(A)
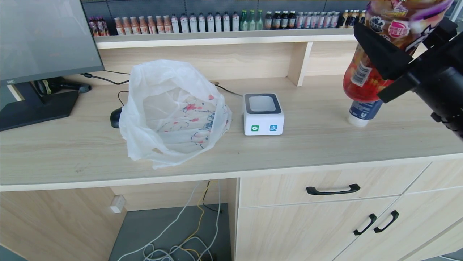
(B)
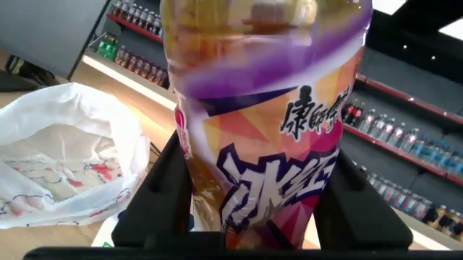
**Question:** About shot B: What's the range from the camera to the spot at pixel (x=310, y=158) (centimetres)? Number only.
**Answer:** 7.1

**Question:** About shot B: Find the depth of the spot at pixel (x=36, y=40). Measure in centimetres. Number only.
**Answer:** 62.8

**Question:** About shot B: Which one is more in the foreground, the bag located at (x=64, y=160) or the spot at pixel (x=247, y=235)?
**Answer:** spot at pixel (x=247, y=235)

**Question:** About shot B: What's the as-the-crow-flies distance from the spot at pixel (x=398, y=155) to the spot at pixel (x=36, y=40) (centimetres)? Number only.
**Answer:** 200.9

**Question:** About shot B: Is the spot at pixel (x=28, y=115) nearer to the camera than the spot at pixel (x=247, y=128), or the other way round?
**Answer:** spot at pixel (x=247, y=128)

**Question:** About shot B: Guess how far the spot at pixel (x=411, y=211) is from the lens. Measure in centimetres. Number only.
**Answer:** 148.0

